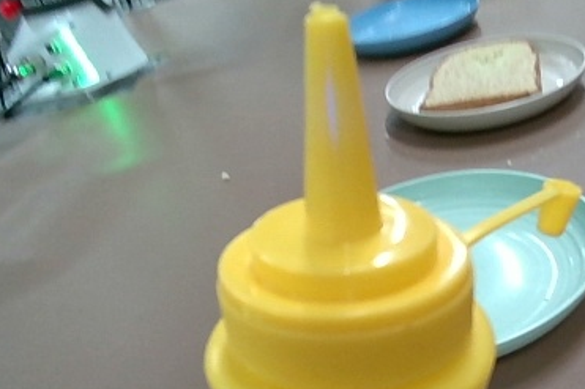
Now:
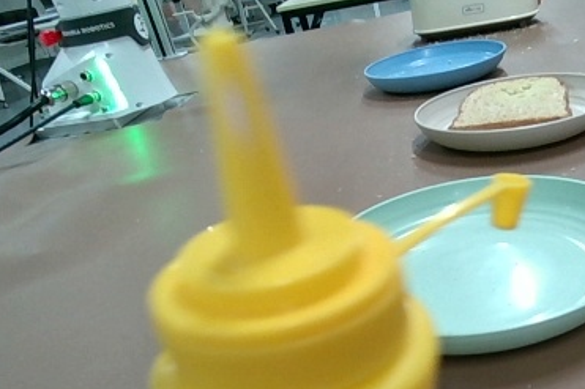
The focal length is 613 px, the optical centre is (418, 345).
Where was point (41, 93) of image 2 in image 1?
[8, 70]
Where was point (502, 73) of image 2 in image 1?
[475, 30]
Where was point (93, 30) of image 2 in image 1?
[54, 0]
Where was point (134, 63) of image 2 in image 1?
[100, 32]
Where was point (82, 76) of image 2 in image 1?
[49, 49]
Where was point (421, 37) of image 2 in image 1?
out of view
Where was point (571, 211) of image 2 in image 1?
hidden
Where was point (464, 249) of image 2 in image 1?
hidden
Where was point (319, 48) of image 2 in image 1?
out of view
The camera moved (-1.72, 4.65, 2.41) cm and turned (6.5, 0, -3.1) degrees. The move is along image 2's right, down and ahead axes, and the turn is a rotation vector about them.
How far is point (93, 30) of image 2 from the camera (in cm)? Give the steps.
In image 1: (54, 0)
Lens distortion: too large to triangulate
Depth: about 94.1 cm
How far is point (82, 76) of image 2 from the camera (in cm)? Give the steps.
In image 1: (49, 49)
Lens distortion: small
Without the rotation = (49, 49) rotated by (-6.5, 0, 3.1) degrees = (81, 112)
Parallax in y = 112 - 76 = 36 px
Pixels from centre = 112 - 345 = -233 px
Depth = (focal length * move down - pixels from centre * move ahead) / parallax = (613 * 4.65 - (-233) * 2.41) / 36 = (2850.45 - (-561.53)) / 36 = 3411.98 / 36 = 94.8 cm
